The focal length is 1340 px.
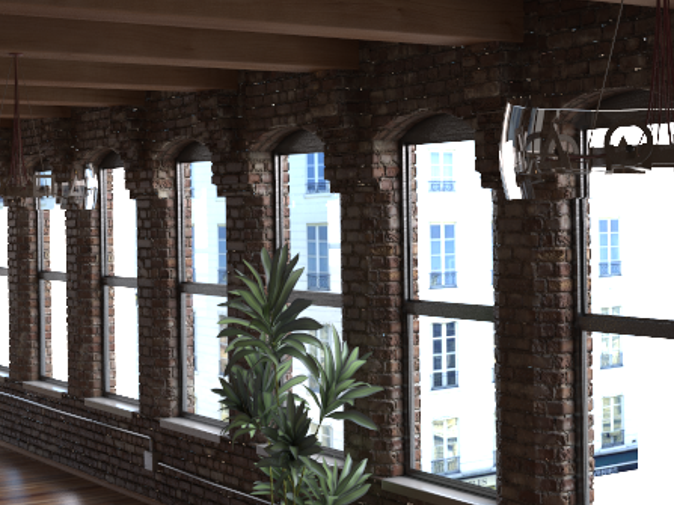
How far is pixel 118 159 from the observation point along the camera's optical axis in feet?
37.1

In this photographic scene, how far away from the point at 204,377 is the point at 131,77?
2.55m

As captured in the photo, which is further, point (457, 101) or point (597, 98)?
point (457, 101)

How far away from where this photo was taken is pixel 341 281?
8334 millimetres

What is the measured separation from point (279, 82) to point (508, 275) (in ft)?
8.16

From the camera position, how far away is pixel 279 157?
9.17m

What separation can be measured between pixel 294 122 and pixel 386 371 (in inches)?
68.6

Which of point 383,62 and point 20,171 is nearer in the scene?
point 20,171

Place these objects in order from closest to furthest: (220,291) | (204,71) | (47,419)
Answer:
(204,71) → (220,291) → (47,419)

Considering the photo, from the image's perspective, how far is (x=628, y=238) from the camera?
6506mm

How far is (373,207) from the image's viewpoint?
799cm

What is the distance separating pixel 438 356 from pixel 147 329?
11.4 ft

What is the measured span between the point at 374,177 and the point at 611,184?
498 centimetres

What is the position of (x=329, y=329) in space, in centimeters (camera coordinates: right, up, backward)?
(-5, -50, -870)

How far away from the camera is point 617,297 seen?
6.58 meters

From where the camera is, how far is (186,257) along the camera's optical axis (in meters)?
10.4

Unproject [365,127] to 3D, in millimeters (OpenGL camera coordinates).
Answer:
(171, 746, -7932)

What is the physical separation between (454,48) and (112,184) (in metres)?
5.05

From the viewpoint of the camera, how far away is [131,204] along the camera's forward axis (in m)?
11.2

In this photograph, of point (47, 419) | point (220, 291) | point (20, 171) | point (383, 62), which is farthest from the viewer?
point (47, 419)

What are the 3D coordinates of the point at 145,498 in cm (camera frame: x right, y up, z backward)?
(-151, -194, -1064)

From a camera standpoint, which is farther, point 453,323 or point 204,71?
point 204,71

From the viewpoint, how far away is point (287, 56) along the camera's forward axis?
7.67m
